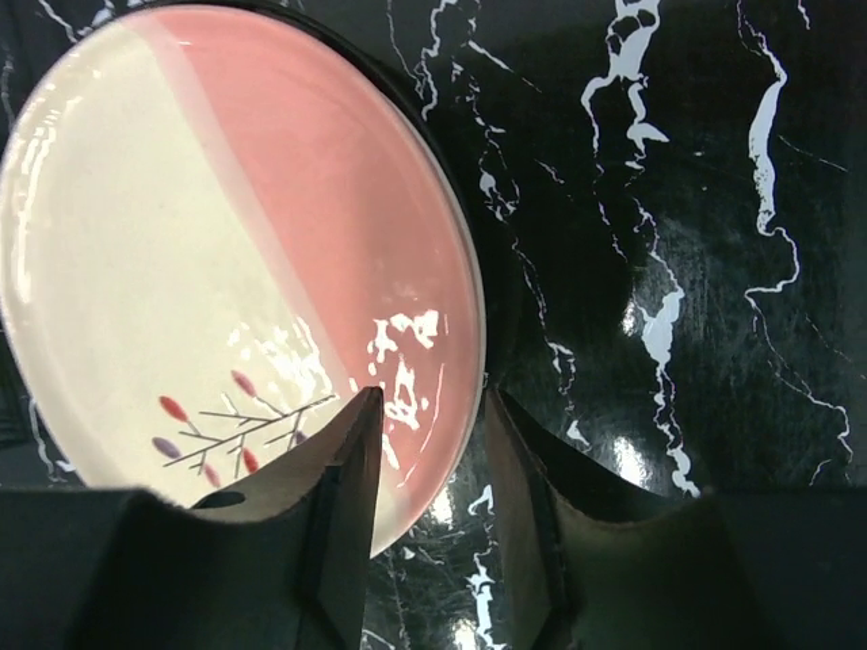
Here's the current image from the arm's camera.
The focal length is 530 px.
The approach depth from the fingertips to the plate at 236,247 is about 5.5 cm.
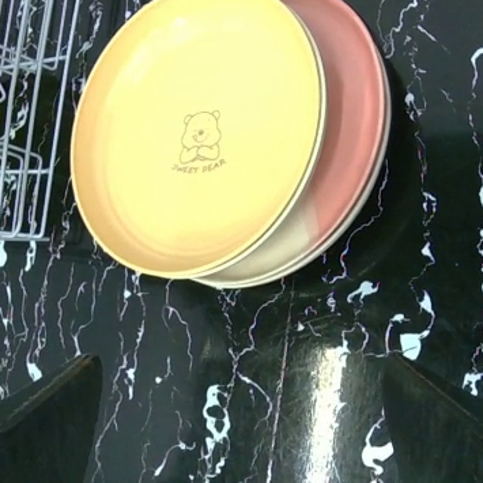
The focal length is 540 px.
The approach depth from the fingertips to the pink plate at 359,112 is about 21.2 cm.
